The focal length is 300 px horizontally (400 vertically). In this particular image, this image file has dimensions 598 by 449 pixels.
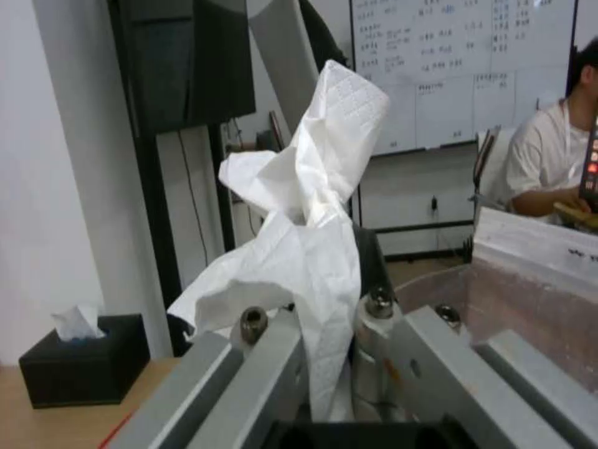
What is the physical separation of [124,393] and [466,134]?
2.75 meters

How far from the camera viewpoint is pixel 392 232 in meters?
2.92

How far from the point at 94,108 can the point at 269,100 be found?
2174 millimetres

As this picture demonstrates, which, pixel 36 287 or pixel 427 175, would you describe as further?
pixel 427 175

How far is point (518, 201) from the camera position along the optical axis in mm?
1562

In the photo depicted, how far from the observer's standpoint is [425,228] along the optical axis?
2.89m

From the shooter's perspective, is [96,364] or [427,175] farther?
[427,175]

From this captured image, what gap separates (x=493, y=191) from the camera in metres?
1.87

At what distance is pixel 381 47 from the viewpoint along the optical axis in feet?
8.02

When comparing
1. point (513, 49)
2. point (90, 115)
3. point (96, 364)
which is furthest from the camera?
point (513, 49)

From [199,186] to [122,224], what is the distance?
1.476ft

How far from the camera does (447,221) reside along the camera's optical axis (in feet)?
9.44

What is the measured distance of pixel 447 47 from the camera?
2.42m

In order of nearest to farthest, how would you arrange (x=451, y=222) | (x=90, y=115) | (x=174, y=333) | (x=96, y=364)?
(x=96, y=364)
(x=90, y=115)
(x=174, y=333)
(x=451, y=222)

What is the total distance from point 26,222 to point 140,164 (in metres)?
0.26

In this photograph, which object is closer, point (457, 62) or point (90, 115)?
point (90, 115)

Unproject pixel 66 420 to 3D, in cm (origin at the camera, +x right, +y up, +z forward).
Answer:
(-46.6, -29.2, 60.1)

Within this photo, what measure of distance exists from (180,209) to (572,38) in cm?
305.3

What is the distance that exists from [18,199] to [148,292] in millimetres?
346

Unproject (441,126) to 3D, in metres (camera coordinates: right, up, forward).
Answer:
(1.203, 0.629, 2.536)

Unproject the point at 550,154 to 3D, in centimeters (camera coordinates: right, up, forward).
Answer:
(130.7, 27.9, 155.7)

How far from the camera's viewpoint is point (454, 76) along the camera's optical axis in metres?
2.46

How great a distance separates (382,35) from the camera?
7.954ft
